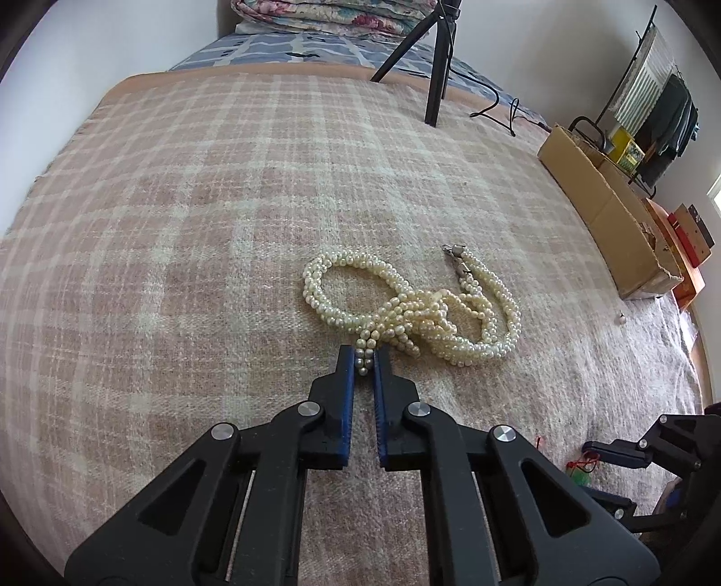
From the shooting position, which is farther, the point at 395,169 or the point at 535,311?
the point at 395,169

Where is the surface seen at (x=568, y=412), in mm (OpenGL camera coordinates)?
(132, -82, -127)

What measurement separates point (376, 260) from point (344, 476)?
0.356 ft

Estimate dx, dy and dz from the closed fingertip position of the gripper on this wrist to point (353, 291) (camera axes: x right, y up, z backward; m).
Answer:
(-0.004, 0.031, -0.011)

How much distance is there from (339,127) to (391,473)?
263mm

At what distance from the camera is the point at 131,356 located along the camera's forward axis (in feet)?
0.313

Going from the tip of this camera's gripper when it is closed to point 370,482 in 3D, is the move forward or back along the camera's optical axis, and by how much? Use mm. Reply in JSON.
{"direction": "back", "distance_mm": 35}

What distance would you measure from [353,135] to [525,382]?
23.4cm

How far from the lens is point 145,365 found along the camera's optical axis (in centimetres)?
9.6

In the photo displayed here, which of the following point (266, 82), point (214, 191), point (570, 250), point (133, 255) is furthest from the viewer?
point (266, 82)

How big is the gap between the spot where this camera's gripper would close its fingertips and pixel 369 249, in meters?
0.061

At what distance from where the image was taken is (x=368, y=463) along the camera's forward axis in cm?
10.0

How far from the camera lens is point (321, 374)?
0.381 ft

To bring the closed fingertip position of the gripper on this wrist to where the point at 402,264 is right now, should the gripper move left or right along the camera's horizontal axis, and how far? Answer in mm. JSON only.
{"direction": "right", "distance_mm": 23}

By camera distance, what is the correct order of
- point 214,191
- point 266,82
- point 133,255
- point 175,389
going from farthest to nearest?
1. point 266,82
2. point 214,191
3. point 133,255
4. point 175,389

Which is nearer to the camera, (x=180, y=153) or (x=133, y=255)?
(x=133, y=255)

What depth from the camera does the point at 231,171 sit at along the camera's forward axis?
0.557 ft

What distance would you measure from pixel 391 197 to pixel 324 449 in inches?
6.46

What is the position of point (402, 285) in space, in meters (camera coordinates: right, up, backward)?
(0.021, 0.000, -0.146)

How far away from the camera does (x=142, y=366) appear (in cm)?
9.5

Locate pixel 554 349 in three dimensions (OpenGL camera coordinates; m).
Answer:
(0.128, -0.043, -0.149)

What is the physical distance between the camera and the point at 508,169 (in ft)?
0.872

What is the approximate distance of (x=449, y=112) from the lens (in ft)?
1.071

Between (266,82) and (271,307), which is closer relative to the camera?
(271,307)

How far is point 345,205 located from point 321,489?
158mm

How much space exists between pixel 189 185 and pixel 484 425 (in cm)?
23.0

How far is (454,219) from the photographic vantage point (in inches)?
7.50
